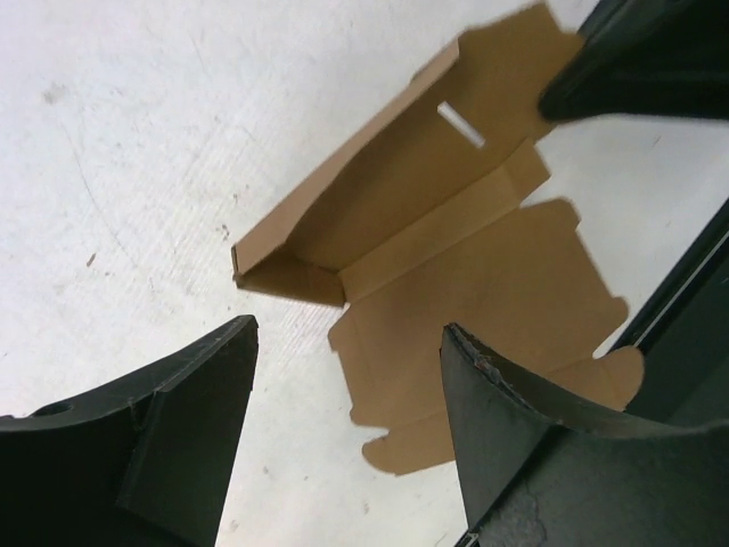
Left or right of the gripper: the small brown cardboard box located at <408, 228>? Looks like right.
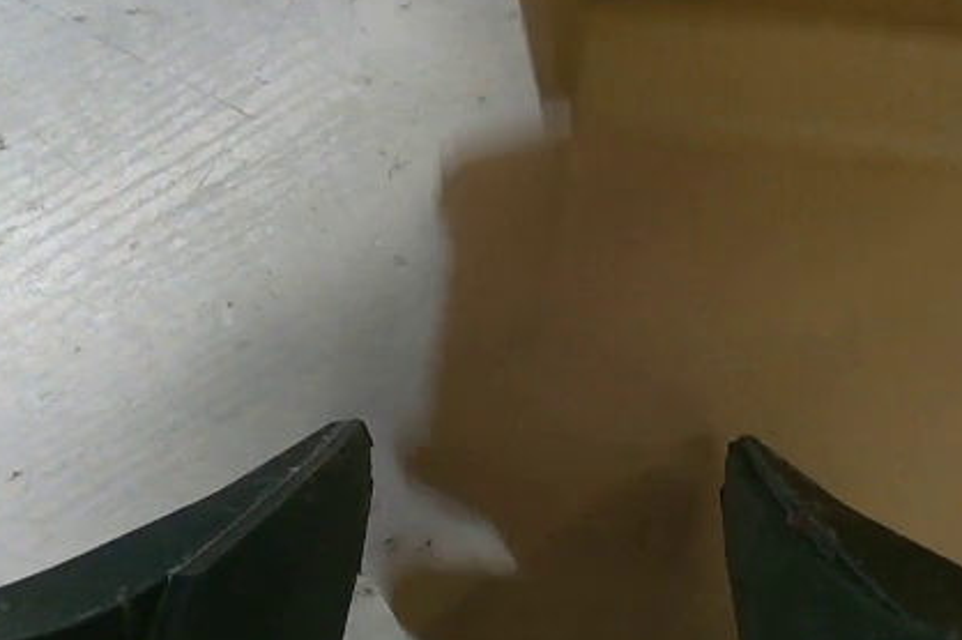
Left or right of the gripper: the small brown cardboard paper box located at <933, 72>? Looks like right.
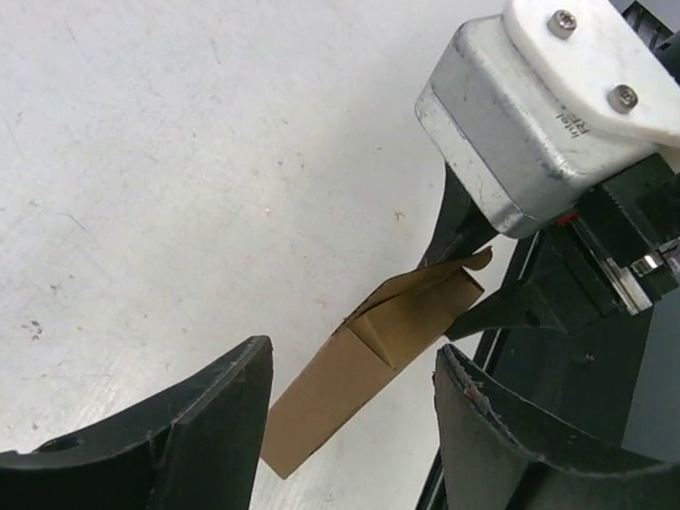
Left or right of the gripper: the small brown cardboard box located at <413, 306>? Looks like right.
